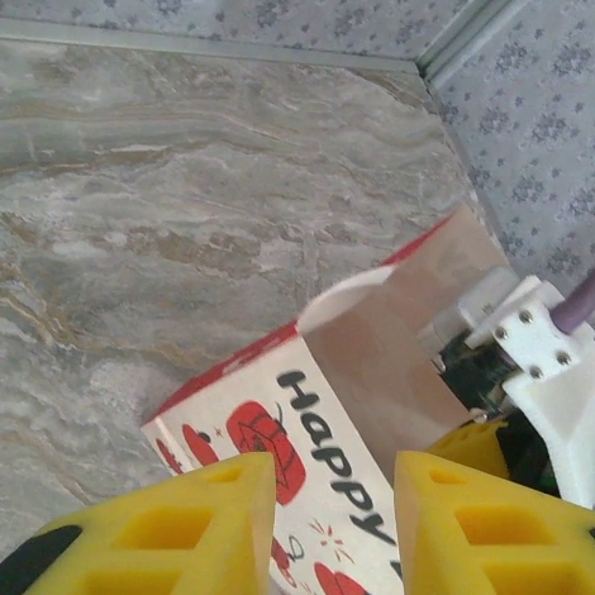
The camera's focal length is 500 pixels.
To line the gripper up with the bag at (298, 424), it needs to move 0.5 inches to the left.
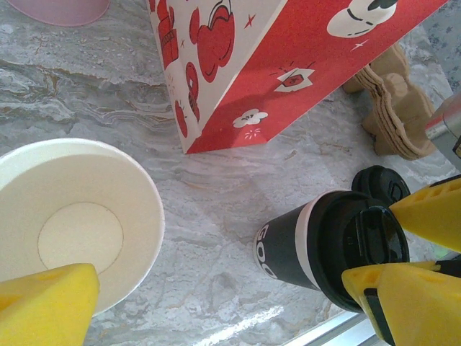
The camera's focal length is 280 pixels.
To line the gripper up with the open paper cup at (73, 224), it needs to move 5.2 inches to the left.
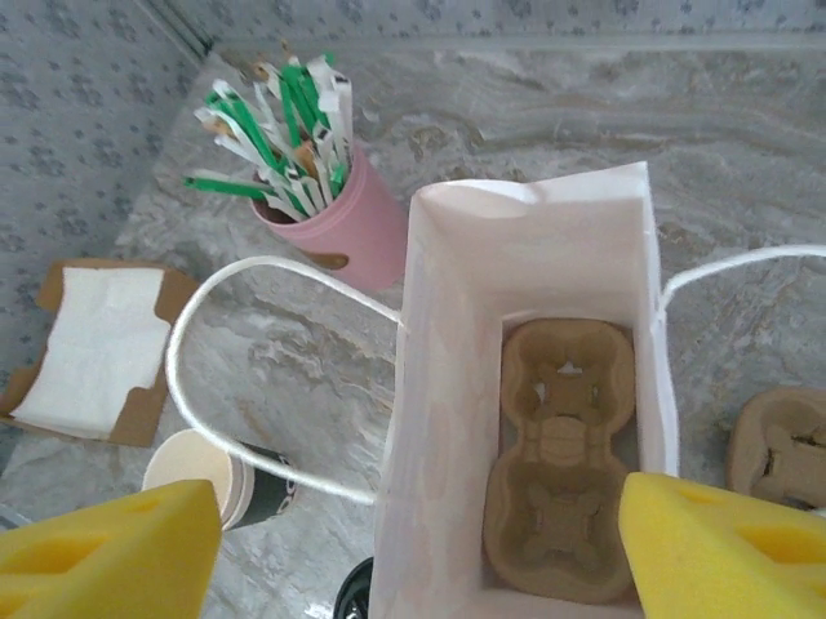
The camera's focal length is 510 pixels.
To line the gripper up with the brown cardboard cup carrier, it needs to move 4.4 inches to the right.
